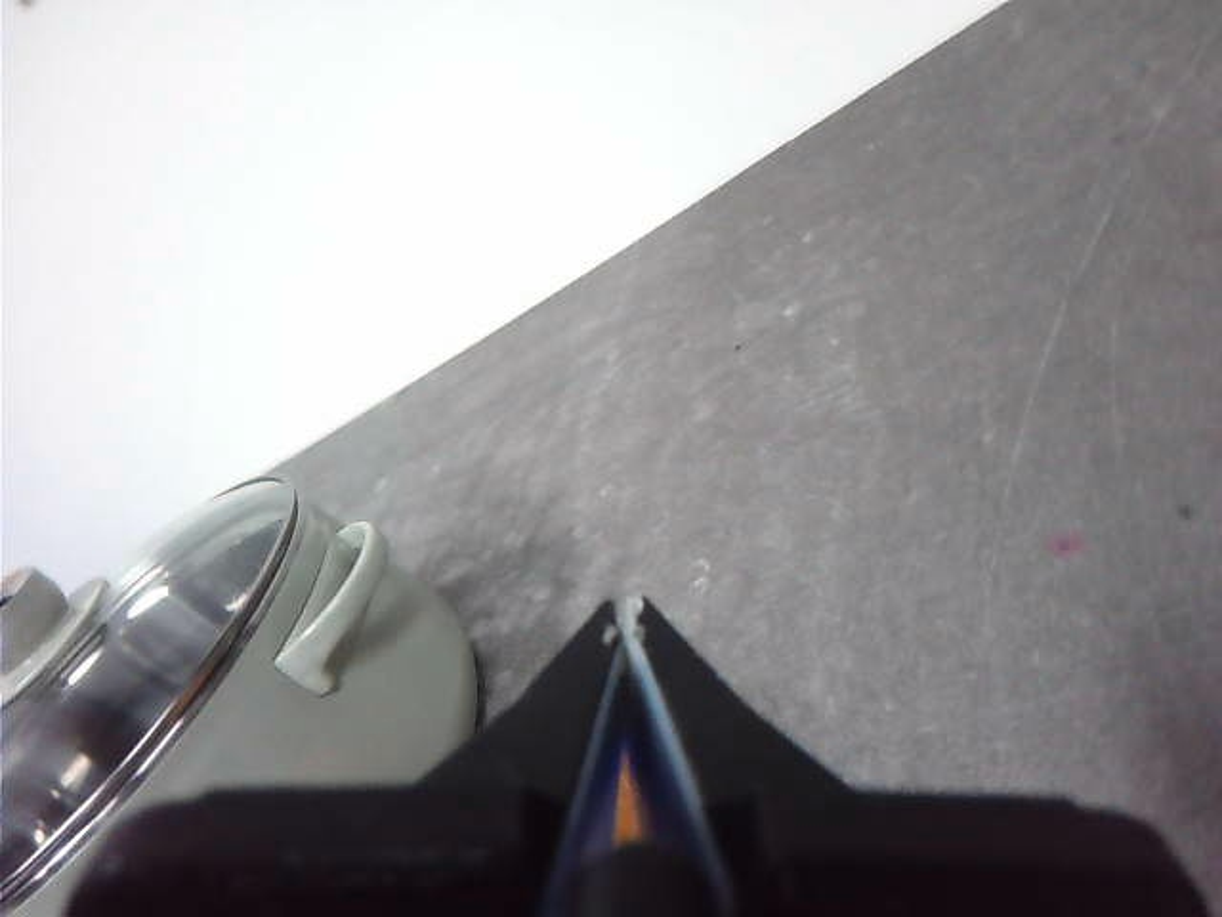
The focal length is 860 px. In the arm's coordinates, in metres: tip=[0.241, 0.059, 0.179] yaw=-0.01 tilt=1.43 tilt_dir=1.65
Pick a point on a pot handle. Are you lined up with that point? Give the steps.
Pot handle: pixel (333, 600)
Going straight down, the gripper lands: below the picture
Gap right in the picture: about -0.159 m
Gap up in the picture: about 0.150 m
Picture right, in the arm's axes = (cos(yaw), sin(yaw)) = (cos(-0.01), sin(-0.01)) = (1.000, -0.010)
Picture up, in the arm's axes = (-sin(yaw), cos(yaw)) = (0.010, 1.000)
Move = gap right * picture right + gap up * picture up = -0.159 * (1.000, -0.010) + 0.150 * (0.010, 1.000) = (-0.158, 0.152) m
Target = tip + move = (0.241, 0.059) + (-0.158, 0.152) = (0.083, 0.211) m
Distance to move = sqrt((-0.158)^2 + 0.152^2) = 0.219 m
Lined up (within 0.02 m)? 0.219 >= 0.02, so no
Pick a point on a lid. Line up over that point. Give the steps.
Lid: pixel (100, 686)
Going straight down, the gripper lands: below the picture
Gap right in the picture: about -0.322 m
Gap up in the picture: about 0.194 m
Picture right, in the arm's axes = (cos(yaw), sin(yaw)) = (cos(-0.01), sin(-0.01)) = (1.000, -0.010)
Picture up, in the arm's axes = (-sin(yaw), cos(yaw)) = (0.010, 1.000)
Move = gap right * picture right + gap up * picture up = -0.322 * (1.000, -0.010) + 0.194 * (0.010, 1.000) = (-0.320, 0.197) m
Target = tip + move = (0.241, 0.059) + (-0.320, 0.197) = (-0.079, 0.256) m
Distance to move = sqrt((-0.320)^2 + 0.197^2) = 0.376 m
Lined up before the move (within 0.02 m)? 0.376 >= 0.02, so no
